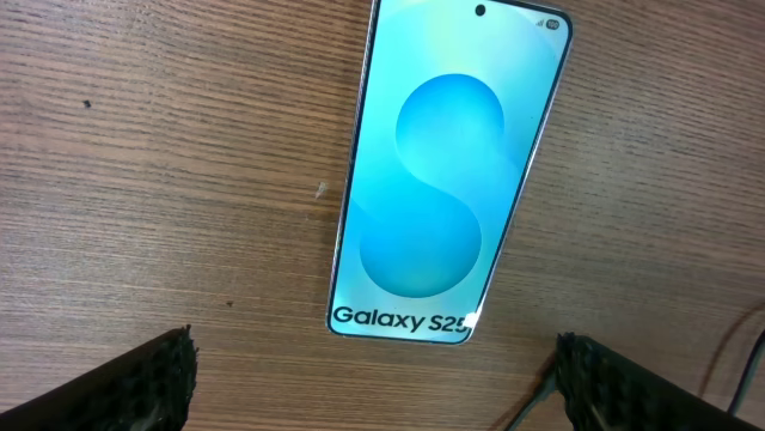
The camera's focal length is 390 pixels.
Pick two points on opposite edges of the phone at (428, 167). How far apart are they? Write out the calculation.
Actual span ~ 7.1 cm
Opposite edges: (349, 155), (524, 182)
Span in the image = sqrt((524 - 349)**2 + (182 - 155)**2) = 177 px
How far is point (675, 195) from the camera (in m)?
0.178
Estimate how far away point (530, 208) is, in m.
0.172
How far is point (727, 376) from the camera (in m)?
0.237
